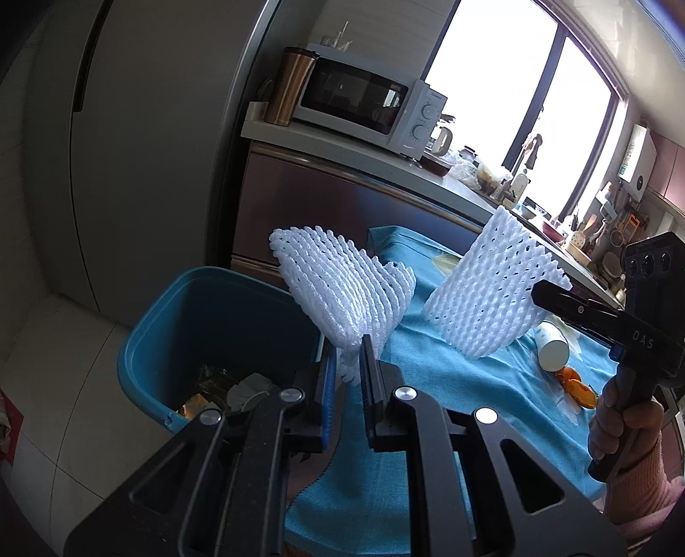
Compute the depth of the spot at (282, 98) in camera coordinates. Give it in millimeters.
508 mm.

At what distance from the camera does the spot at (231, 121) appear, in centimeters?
The spot at (231, 121) sits about 45.9 cm away.

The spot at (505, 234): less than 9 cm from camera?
No.

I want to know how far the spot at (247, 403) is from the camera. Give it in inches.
12.7 in or so.

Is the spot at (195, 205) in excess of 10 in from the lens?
Yes.

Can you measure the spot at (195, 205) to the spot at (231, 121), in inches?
8.1 in or so.

